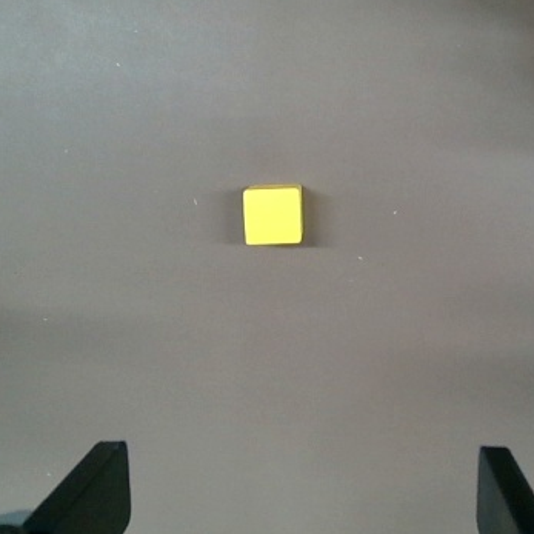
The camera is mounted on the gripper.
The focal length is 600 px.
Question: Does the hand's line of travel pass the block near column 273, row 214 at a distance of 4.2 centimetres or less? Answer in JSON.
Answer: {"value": false}

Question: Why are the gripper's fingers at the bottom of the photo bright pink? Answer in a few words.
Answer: They're black, not pink.

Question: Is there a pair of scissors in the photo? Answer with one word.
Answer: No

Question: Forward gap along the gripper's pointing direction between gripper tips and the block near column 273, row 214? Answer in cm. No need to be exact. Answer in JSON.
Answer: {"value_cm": 37}

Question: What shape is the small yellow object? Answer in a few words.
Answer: A cube

